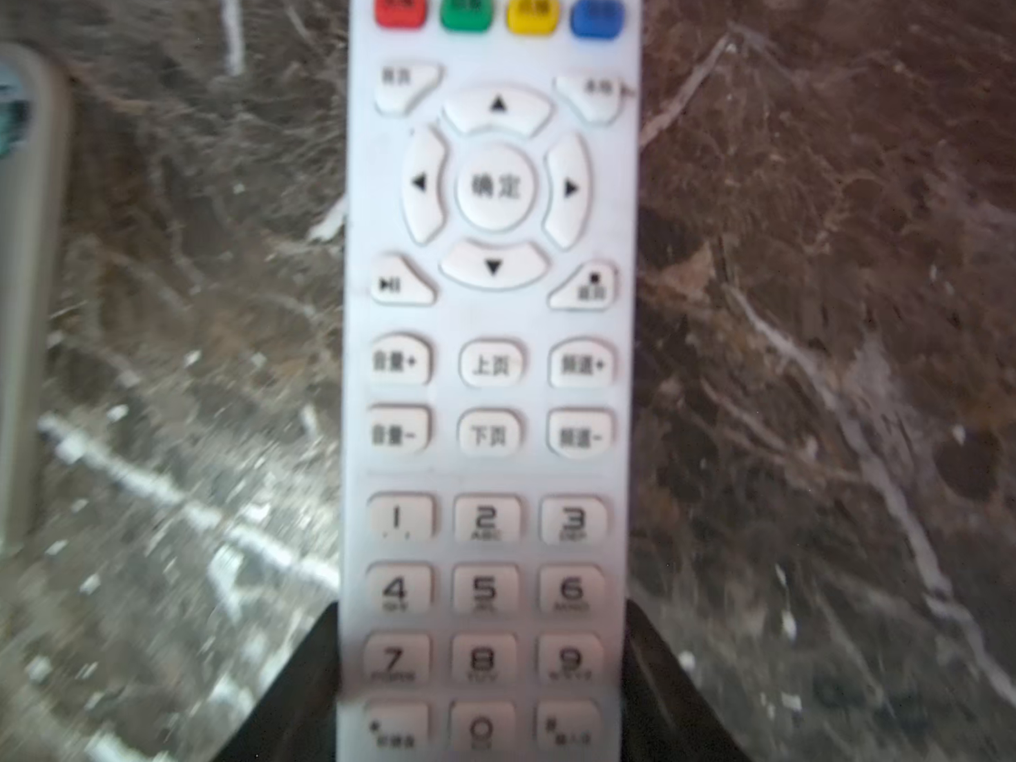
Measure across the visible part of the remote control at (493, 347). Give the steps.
Real size ~ 4.7 cm
Endpoints: (344, 344), (632, 350)
Size in pixels = sqrt((632 - 344)**2 + (350 - 344)**2) = 288 px
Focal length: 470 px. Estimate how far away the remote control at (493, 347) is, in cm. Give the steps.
Distance from the camera = focal length * real size / size in pixels = 470 * 4.7 / 288 = 7.7 cm
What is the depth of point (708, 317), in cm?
13.0
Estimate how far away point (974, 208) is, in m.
0.12
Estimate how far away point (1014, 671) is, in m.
0.12
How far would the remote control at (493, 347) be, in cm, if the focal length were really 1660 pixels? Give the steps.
Distance from the camera = focal length * real size / size in pixels = 1660 * 4.7 / 288 = 27.1 cm
